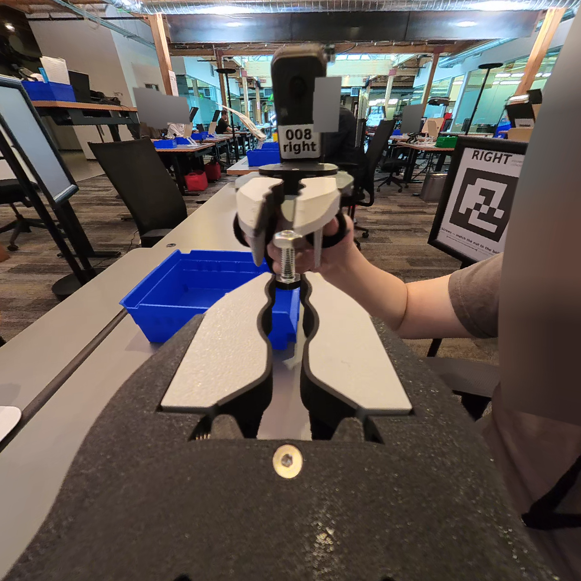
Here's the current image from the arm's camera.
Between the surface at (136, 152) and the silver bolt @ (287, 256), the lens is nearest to the silver bolt @ (287, 256).
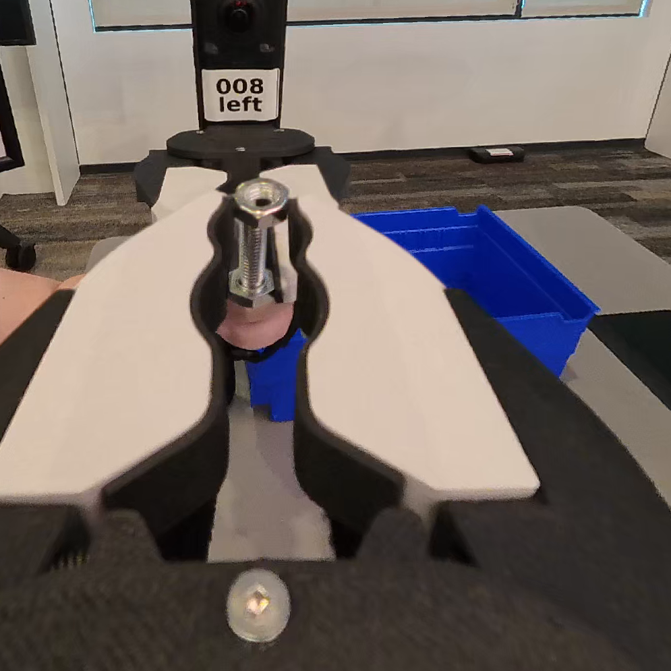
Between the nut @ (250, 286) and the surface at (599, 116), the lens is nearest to the nut @ (250, 286).
